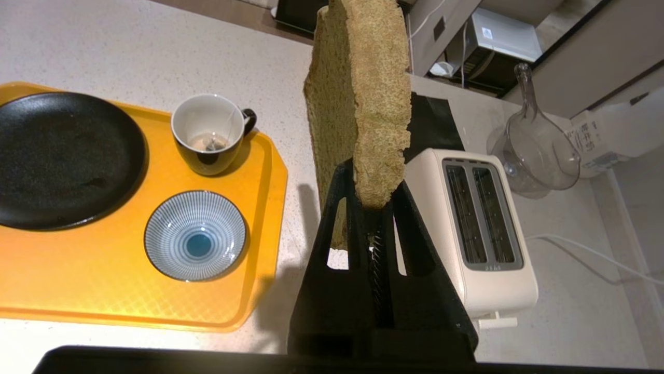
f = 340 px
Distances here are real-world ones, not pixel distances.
Straight-line distance, point (93, 338) to point (590, 303): 0.811 meters.
Point (93, 338) sits 0.366 meters from the camera.
The camera is separated from point (45, 78) by 0.474 meters.
The real-world distance between point (626, 251) and point (599, 53) is approximately 0.729 meters.
The distance between the camera and point (239, 201) comes out to 0.480 meters.
The 3D distance between point (247, 236) and point (45, 78) comes to 0.370 meters.
The camera sees point (247, 236) at a depth of 0.457 meters.
The depth of point (590, 303) is 0.627 meters.
